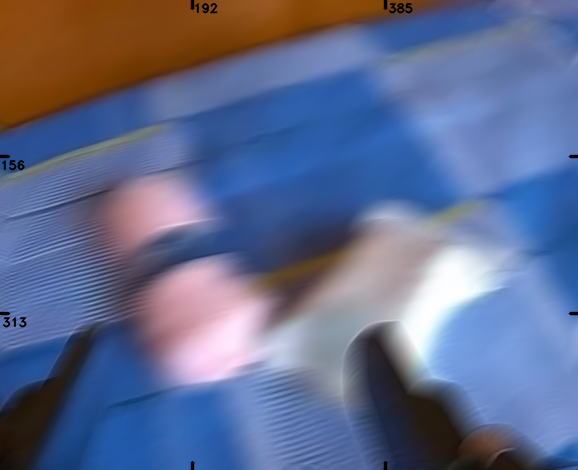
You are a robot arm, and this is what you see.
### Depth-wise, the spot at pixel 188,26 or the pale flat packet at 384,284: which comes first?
The pale flat packet at 384,284

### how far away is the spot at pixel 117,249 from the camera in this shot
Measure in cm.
31.3 centimeters

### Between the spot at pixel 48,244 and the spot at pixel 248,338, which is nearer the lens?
The spot at pixel 248,338

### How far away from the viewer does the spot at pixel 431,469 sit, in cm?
7.4 centimeters

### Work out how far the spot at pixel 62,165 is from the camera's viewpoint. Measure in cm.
38.0 centimeters

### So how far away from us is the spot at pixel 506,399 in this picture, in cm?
24.6 centimeters

